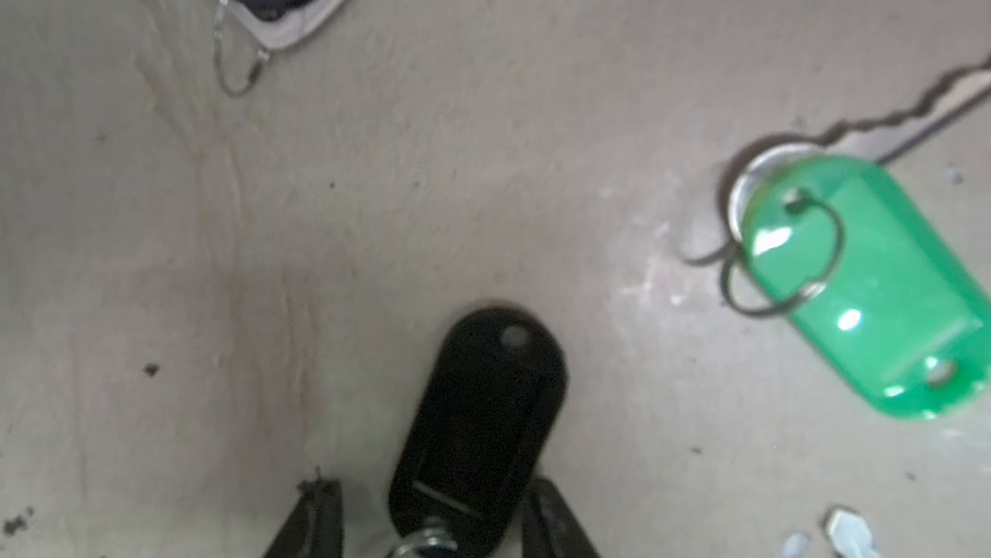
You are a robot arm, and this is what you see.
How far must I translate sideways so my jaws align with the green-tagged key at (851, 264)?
Right by 6.1cm
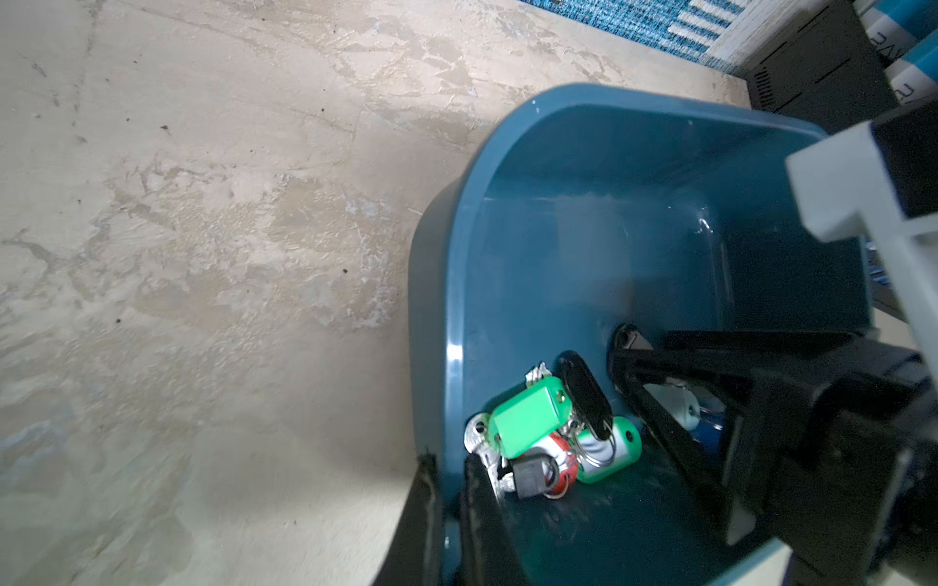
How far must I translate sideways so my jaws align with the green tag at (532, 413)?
Right by 3.7cm
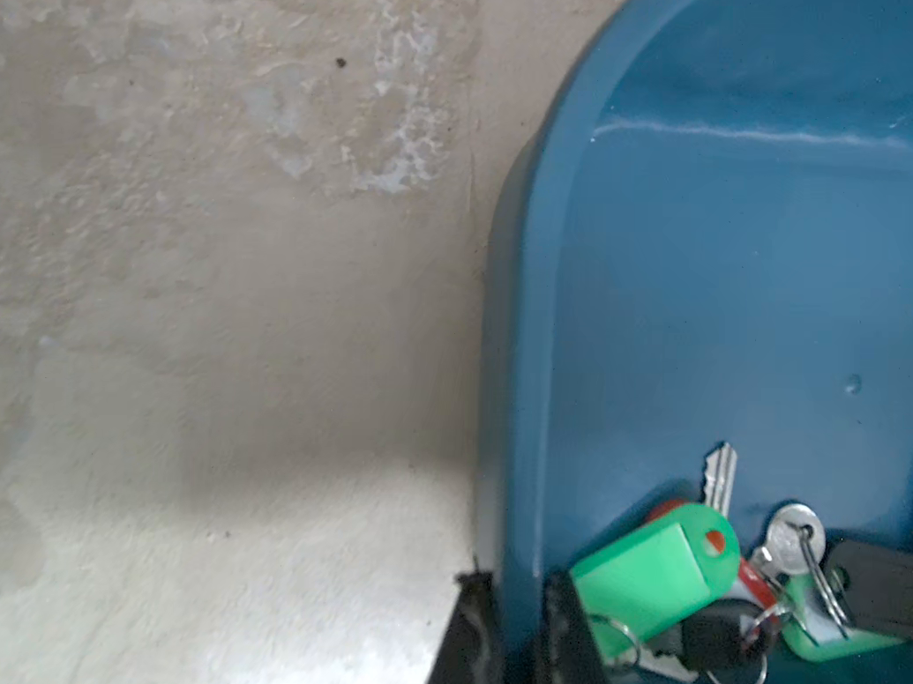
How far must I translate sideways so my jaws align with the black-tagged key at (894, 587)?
Right by 10.5cm
